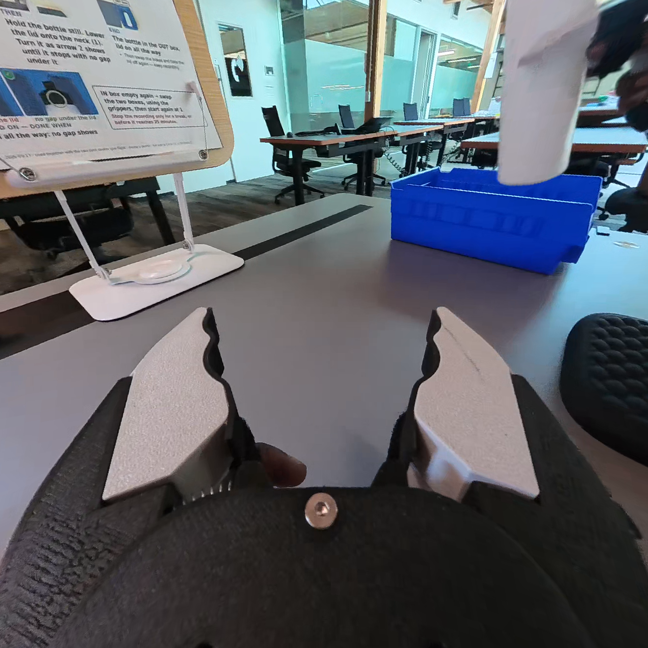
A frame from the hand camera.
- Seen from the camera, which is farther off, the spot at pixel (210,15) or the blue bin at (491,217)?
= spot at pixel (210,15)
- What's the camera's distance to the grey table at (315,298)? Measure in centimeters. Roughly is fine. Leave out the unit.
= 37
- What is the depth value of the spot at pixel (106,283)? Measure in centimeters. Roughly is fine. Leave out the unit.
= 42
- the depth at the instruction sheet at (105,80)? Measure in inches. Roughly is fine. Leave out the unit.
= 12
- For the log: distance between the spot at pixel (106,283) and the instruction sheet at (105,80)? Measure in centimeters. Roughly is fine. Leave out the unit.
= 25
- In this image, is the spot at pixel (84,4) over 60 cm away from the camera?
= no
